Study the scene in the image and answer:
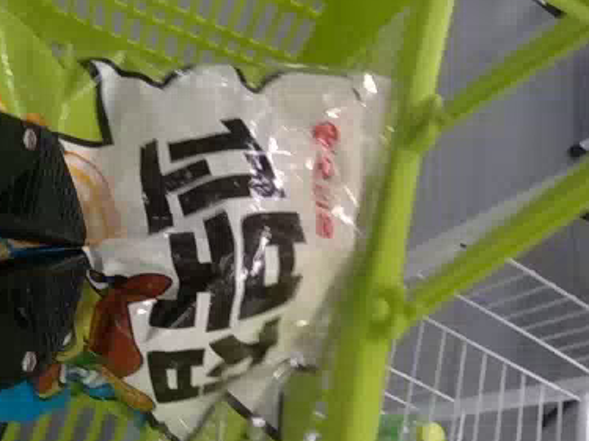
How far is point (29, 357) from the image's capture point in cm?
14.5

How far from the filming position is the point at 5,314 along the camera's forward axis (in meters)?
0.139

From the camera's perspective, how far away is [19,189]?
0.477 feet

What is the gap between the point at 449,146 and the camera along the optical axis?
1662 millimetres

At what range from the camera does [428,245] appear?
480mm

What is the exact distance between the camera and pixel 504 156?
5.739 ft

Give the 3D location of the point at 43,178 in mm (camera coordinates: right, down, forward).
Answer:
(-62, -10, 153)

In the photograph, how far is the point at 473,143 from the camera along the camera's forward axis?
170.5 centimetres

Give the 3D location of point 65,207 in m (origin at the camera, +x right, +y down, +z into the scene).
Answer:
(-0.059, -0.003, 0.160)

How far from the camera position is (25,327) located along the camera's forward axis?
0.145 meters

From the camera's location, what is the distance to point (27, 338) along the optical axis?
14.5 cm
